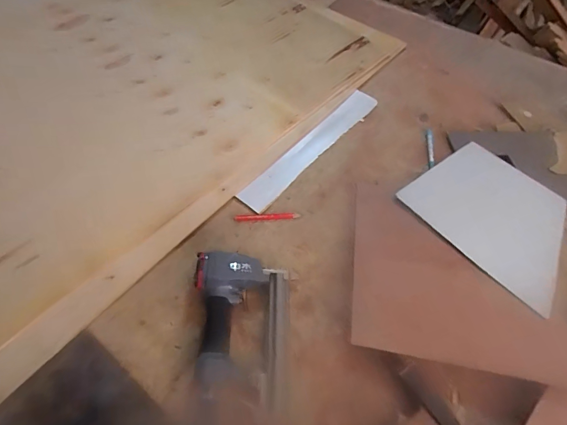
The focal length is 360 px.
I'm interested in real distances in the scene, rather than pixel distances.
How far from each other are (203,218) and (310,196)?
0.215m

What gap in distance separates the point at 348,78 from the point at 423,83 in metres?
0.189

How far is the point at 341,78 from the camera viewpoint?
0.872 metres

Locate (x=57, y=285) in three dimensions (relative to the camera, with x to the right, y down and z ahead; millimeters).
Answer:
(-381, 122, 594)

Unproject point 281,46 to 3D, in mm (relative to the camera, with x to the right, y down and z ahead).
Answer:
(-7, -463, 967)

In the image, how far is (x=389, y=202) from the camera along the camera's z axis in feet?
2.347

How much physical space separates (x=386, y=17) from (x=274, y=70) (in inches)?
17.21

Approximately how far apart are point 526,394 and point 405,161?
434mm

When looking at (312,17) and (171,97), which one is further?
(312,17)

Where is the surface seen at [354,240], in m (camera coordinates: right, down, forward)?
(0.124, 0.048, 0.656)

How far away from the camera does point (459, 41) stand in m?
1.037

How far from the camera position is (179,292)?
1.964ft

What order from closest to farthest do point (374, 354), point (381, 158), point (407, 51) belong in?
point (374, 354) → point (381, 158) → point (407, 51)

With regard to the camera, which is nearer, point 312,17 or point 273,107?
point 273,107

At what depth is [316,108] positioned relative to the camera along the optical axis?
825mm

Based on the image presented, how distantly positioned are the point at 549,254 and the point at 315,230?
0.387m

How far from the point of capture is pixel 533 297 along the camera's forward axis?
1.985 feet

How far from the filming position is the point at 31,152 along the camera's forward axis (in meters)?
0.742

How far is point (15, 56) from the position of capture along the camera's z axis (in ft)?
3.657

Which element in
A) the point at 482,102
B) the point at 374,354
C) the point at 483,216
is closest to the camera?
the point at 374,354

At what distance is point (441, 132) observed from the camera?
824mm

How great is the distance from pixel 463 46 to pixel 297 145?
2.051ft

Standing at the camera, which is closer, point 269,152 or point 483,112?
point 269,152
